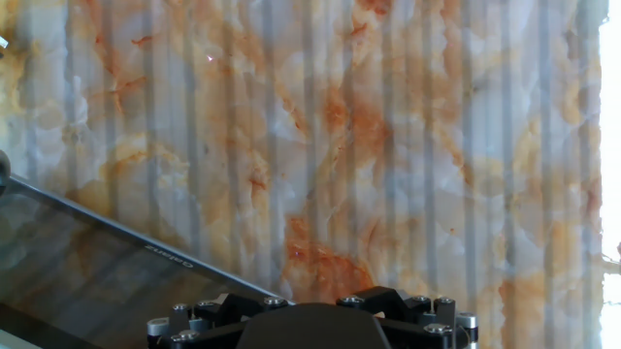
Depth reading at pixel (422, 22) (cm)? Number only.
45.1
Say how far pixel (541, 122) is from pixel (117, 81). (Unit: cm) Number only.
43.6
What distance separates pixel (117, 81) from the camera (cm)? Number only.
44.6
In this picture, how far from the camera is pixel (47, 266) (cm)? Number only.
44.8
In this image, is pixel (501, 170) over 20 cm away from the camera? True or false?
True
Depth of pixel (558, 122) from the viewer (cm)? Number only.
45.6
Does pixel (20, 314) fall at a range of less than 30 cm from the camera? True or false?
False
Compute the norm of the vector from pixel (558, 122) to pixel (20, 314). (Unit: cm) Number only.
58.8
